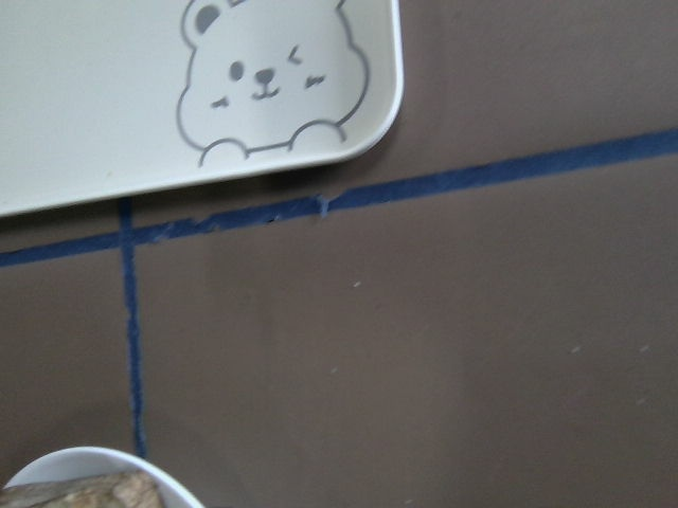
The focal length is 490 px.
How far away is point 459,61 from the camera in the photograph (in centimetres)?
24.5

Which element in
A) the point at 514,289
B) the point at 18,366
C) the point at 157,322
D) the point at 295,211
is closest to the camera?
the point at 514,289

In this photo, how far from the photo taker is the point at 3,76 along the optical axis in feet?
1.004

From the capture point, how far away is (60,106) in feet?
0.993

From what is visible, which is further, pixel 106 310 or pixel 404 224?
pixel 106 310

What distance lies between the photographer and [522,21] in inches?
9.36

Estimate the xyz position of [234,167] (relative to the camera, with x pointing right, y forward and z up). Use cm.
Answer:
(-5.9, 27.2, 4.7)

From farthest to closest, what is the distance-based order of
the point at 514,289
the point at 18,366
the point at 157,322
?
the point at 18,366
the point at 157,322
the point at 514,289

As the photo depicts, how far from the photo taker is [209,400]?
0.276 meters

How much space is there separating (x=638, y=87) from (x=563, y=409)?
0.499 feet

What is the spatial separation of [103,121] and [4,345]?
0.520 feet

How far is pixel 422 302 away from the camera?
0.246 m

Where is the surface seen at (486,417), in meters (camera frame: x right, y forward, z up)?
(0.071, 0.237, -0.080)

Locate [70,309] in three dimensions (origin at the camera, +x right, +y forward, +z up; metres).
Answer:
(-0.167, 0.303, -0.035)

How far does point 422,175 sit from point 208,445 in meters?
0.189

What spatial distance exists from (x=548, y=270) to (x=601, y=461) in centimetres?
9.1

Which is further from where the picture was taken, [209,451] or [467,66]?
[209,451]

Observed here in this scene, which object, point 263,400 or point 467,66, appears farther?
point 263,400

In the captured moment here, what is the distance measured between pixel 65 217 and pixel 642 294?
321 millimetres

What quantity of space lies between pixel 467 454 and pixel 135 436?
0.190 metres

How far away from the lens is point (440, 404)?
24.3cm

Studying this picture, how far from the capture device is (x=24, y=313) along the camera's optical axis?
0.311 m

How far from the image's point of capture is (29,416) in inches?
12.13
